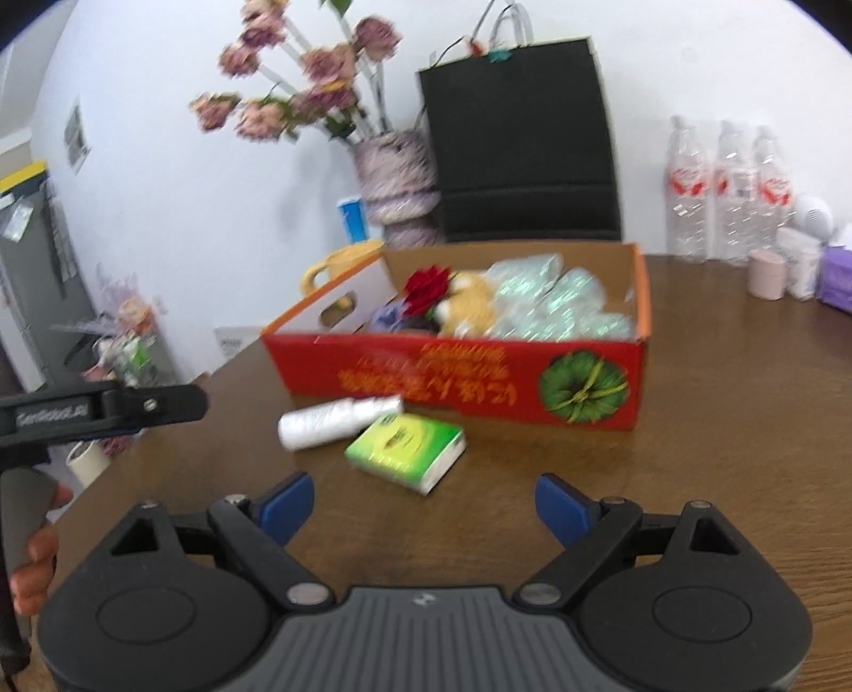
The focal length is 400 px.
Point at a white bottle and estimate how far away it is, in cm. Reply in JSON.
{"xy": [335, 421], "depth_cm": 29.3}
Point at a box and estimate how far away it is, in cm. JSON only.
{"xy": [479, 378], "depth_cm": 27.0}
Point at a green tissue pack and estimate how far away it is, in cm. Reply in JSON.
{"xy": [407, 450], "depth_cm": 25.2}
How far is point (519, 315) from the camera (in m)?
0.32
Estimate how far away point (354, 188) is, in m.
0.72
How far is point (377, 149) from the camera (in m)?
0.53
